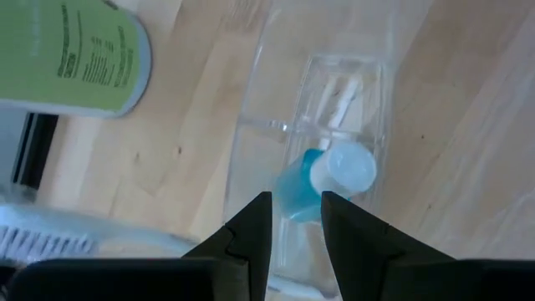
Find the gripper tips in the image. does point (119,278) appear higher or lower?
lower

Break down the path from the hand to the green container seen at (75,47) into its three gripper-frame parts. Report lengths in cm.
left: 14.2, then up: 6.1, then forward: 9.8

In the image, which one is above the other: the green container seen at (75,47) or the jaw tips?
the green container seen at (75,47)

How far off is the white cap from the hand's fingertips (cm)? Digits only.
2.8

